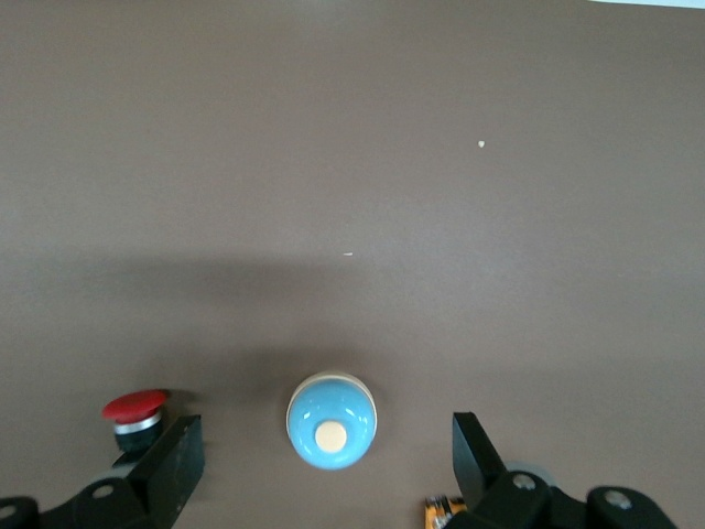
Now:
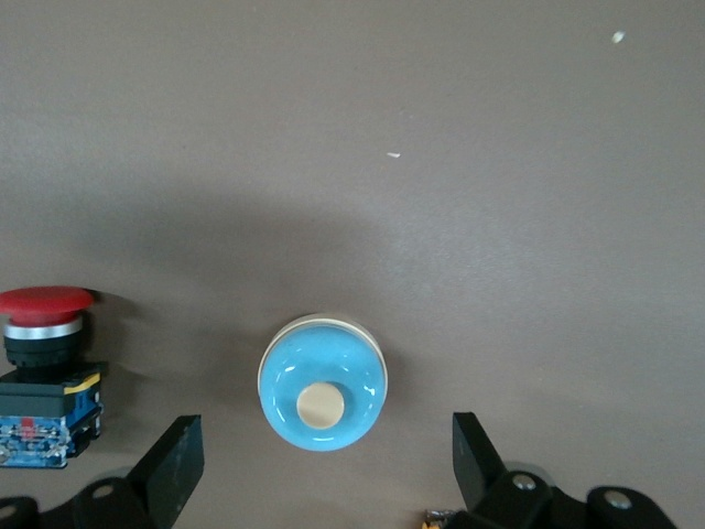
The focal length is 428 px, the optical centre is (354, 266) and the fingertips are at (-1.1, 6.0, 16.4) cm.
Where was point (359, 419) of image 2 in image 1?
[360, 440]
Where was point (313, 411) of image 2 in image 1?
[327, 441]
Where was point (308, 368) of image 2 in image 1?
[318, 412]
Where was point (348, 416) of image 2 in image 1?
[351, 439]
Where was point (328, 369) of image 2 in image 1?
[331, 409]
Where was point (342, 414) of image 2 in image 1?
[346, 439]
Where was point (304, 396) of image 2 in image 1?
[318, 432]
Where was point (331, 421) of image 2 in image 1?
[340, 445]
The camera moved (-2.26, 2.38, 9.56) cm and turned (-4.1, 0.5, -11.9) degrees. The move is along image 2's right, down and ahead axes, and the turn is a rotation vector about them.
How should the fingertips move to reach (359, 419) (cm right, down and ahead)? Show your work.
Same point in image 1: (360, 440)
Lens distortion: small
Without the rotation = (360, 440) rotated by (4.1, -0.5, 11.9) degrees = (324, 403)
Shift in x = 324 - 359 = -35 px
Pixels from centre = 324 - 354 = -30 px
Depth = (focal length × move right - pixels from centre × move ahead) / shift = (428 × (-2.26) - (-30) × 9.56) / (-35) = (-967.28 - (-286.8)) / (-35) = -680.48 / (-35) = 19.4 cm
Right of the camera = (x - centre x) × depth / focal length = (359 - 354) × 19.4 / 428 = 0.2 cm
Down from the camera = (y - centre y) × depth / focal length = (419 - 266) × 19.4 / 428 = 6.9 cm
Offset = (right, down, depth) - fingertips = (0.2, 6.9, 19.4) - (-1.1, 6.0, 16.4) = (1.3, 0.9, 3.0) cm
Between the fingers? no
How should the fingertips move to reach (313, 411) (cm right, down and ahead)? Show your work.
Same point in image 1: (327, 441)
Lens distortion: small
Without the rotation = (327, 441) rotated by (4.1, -0.5, 11.9) degrees = (292, 397)
Shift in x = 292 - 313 = -21 px
Pixels from centre = 292 - 354 = -62 px
Depth = (focal length × move right - pixels from centre × move ahead) / shift = (428 × (-2.26) - (-62) × 9.56) / (-21) = (-967.28 - (-592.72)) / (-21) = -374.56 / (-21) = 17.8 cm
Right of the camera = (x - centre x) × depth / focal length = (313 - 354) × 17.8 / 428 = -1.7 cm
Down from the camera = (y - centre y) × depth / focal length = (411 - 266) × 17.8 / 428 = 6.0 cm
Offset = (right, down, depth) - fingertips = (-1.7, 6.0, 17.8) - (-1.1, 6.0, 16.4) = (-0.6, 0.0, 1.4) cm
Between the fingers? maybe
